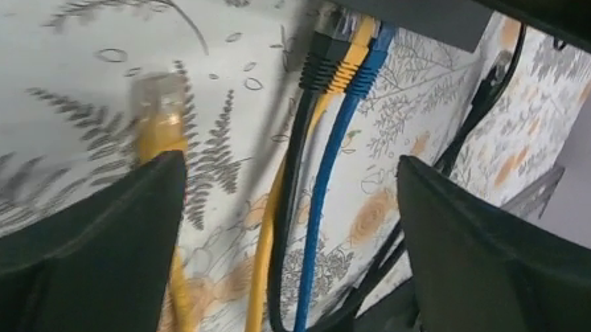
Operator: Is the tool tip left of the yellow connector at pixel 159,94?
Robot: No.
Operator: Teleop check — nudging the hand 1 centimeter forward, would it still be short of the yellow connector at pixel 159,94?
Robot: Yes.
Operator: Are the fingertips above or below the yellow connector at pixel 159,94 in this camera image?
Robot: Below.
